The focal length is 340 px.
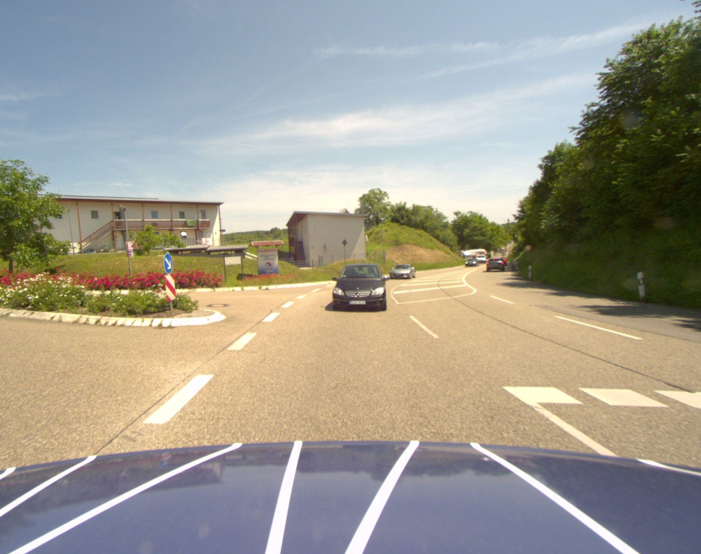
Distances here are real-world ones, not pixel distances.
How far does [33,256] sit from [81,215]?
24.2 m

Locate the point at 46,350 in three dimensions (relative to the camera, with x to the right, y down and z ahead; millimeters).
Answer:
(-6055, 1481, 6000)

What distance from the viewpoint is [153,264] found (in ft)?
67.9

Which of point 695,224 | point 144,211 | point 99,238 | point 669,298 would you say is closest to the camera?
point 669,298

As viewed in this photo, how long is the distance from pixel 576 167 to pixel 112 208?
159ft

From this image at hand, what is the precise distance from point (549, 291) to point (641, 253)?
175 inches

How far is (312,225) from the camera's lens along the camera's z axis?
40.5 meters

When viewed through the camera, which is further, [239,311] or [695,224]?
[695,224]

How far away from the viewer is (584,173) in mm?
26633

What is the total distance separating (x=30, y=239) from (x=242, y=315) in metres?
17.7

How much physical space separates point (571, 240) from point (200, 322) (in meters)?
27.8

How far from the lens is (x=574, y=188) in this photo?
29278 millimetres

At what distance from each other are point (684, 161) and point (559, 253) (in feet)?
45.7

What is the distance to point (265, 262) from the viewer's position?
22.0 m

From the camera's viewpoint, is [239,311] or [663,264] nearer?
[239,311]

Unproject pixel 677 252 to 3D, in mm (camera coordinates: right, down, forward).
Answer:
(12421, -993, 15571)

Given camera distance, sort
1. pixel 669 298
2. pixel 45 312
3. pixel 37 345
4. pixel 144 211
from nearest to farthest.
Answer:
pixel 37 345, pixel 45 312, pixel 669 298, pixel 144 211

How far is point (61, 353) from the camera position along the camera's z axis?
5.88 metres

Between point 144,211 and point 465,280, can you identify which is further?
point 144,211

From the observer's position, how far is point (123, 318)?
8.55 metres

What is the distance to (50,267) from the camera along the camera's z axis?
17.9 m

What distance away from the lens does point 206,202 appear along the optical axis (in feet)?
152

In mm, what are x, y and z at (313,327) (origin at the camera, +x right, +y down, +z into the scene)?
(-1093, 1368, 9294)
